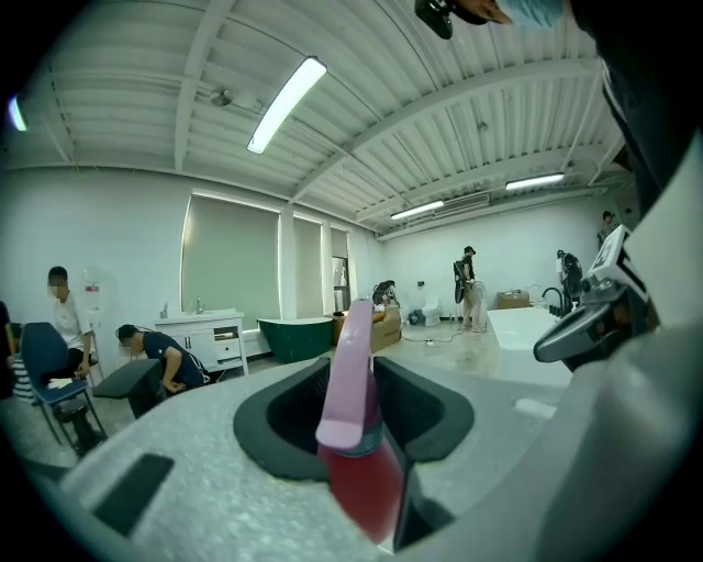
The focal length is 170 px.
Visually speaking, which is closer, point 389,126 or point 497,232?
point 389,126

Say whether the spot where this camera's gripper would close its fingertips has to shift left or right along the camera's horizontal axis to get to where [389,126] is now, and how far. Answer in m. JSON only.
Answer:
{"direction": "right", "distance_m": 0.417}

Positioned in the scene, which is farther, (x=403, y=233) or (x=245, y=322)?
(x=403, y=233)

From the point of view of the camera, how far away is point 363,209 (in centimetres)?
391.9

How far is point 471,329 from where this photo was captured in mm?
2851

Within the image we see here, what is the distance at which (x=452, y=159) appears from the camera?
2127 mm

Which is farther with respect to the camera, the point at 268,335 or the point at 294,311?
the point at 294,311

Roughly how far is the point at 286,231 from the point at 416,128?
2.69m

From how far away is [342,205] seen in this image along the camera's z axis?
3670mm

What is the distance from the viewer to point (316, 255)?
11.685 feet

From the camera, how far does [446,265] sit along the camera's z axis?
404.5 centimetres

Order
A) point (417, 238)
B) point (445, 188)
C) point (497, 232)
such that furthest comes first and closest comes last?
point (417, 238)
point (497, 232)
point (445, 188)

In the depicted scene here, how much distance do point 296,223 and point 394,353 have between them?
9.946 ft

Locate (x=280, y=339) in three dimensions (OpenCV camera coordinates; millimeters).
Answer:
(-981, 852, 2109)

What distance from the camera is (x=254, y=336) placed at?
7.450ft

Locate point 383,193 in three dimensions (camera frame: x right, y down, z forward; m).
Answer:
(0.677, -1.786, 3.244)

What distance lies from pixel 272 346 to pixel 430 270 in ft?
13.48

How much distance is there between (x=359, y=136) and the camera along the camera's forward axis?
5.720 ft

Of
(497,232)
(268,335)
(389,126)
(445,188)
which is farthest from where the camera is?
(497,232)

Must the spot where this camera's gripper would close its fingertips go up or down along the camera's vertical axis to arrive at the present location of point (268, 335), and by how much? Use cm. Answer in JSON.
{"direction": "down", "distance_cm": 75.6}

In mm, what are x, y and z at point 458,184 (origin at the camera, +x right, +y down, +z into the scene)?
(1949, -1706, 2487)

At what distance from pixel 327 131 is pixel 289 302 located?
2719 millimetres

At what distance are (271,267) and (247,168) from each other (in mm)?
1705

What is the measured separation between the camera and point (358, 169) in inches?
97.39

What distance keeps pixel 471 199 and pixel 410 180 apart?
1530mm

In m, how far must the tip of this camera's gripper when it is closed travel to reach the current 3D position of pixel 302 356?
2.48

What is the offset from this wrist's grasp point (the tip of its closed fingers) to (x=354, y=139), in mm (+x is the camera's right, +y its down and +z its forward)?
(25, -1867, 1691)
